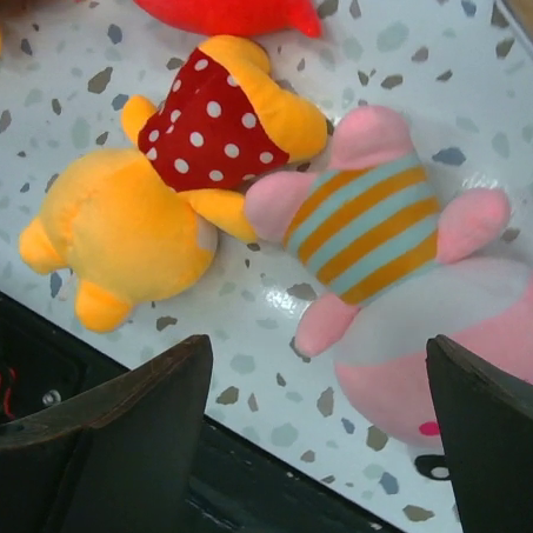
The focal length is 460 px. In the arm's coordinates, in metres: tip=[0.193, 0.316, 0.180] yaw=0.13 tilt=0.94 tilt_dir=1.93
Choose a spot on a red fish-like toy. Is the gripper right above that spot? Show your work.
Red fish-like toy: at (245, 18)
Going straight down, the gripper lands at: (368, 329)
Error right in the picture ≈ -0.079 m
Error up in the picture ≈ 0.187 m
Picture right, in the arm's axes = (cos(yaw), sin(yaw)) = (cos(0.13), sin(0.13)) = (0.992, 0.130)
Picture up, in the arm's axes = (-sin(yaw), cos(yaw)) = (-0.130, 0.992)
Move = error right · picture right + error up · picture up = -0.079 · (0.992, 0.130) + 0.187 · (-0.130, 0.992) = (-0.103, 0.175) m
New position = tip + move = (0.193, 0.316) + (-0.103, 0.175) = (0.090, 0.491) m
Distance to move = √((-0.103)² + 0.175²) = 0.203 m
Lined up (within 0.02 m)? 0.203 ≥ 0.02, so no
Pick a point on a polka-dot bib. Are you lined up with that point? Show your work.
Polka-dot bib: at (206, 140)
Going straight down, the gripper lands at: (368, 329)
Error right in the picture ≈ -0.090 m
Error up in the picture ≈ 0.104 m
Picture right, in the arm's axes = (cos(yaw), sin(yaw)) = (cos(0.13), sin(0.13)) = (0.992, 0.130)
Picture up, in the arm's axes = (-sin(yaw), cos(yaw)) = (-0.130, 0.992)
Move = error right · picture right + error up · picture up = -0.090 · (0.992, 0.130) + 0.104 · (-0.130, 0.992) = (-0.103, 0.091) m
New position = tip + move = (0.193, 0.316) + (-0.103, 0.091) = (0.090, 0.407) m
Distance to move = √((-0.103)² + 0.091²) = 0.137 m
Lined up (within 0.02 m)? 0.137 ≥ 0.02, so no
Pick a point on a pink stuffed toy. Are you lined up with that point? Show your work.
Pink stuffed toy: at (365, 224)
Going straight down, the gripper lands at: (368, 329)
Error right in the picture ≈ -0.001 m
Error up in the picture ≈ 0.053 m
Picture right, in the arm's axes = (cos(yaw), sin(yaw)) = (cos(0.13), sin(0.13)) = (0.992, 0.130)
Picture up, in the arm's axes = (-sin(yaw), cos(yaw)) = (-0.130, 0.992)
Move = error right · picture right + error up · picture up = -0.001 · (0.992, 0.130) + 0.053 · (-0.130, 0.992) = (-0.008, 0.052) m
New position = tip + move = (0.193, 0.316) + (-0.008, 0.052) = (0.185, 0.368) m
Distance to move = √((-0.008)² + 0.052²) = 0.053 m
Lined up (within 0.02 m)? 0.053 ≥ 0.02, so no
